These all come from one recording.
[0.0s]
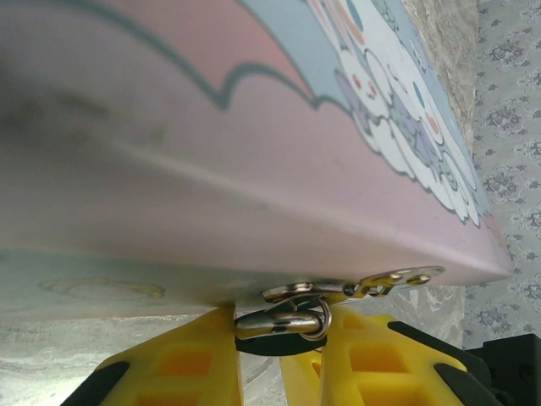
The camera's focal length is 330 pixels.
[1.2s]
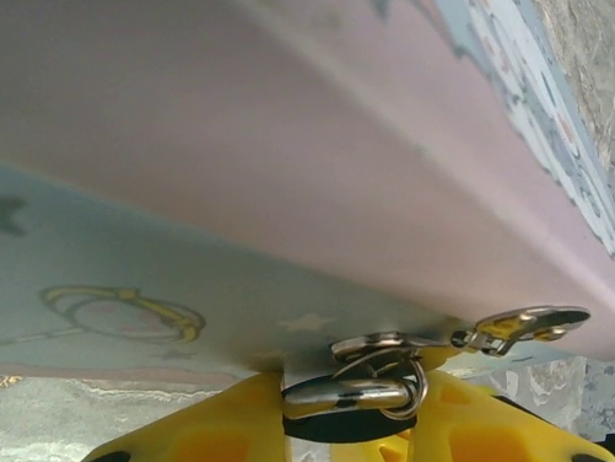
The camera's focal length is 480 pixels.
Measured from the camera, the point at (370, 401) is 7.4 cm away.
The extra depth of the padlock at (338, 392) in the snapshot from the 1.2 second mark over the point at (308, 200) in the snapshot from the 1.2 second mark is 3.2 cm.
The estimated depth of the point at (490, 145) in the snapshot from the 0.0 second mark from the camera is 55.2 cm.
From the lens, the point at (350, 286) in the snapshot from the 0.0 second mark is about 8.2 cm away.
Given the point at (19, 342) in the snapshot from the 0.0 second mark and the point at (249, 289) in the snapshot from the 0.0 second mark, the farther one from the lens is the point at (19, 342) in the snapshot from the 0.0 second mark.
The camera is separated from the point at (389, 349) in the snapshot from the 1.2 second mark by 7.6 cm.
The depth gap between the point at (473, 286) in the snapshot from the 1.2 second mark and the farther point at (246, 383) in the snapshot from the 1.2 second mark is 2.4 cm.
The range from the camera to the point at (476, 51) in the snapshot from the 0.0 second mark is 52.8 cm.
